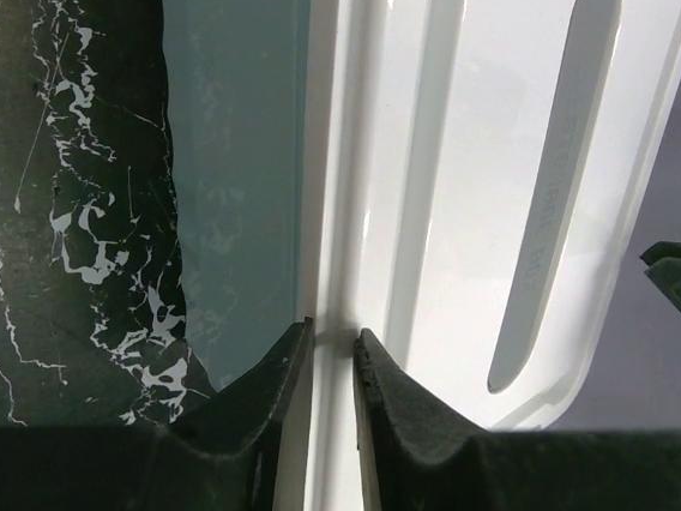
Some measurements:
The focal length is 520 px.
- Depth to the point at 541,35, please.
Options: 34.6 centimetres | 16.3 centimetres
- 16.3 centimetres
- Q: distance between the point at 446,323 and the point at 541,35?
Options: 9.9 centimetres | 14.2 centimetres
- 9.9 centimetres
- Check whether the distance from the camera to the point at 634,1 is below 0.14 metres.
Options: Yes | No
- No
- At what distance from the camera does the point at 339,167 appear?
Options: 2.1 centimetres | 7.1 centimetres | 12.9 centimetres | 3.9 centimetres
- 12.9 centimetres
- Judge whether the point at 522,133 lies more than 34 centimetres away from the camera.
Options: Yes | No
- No
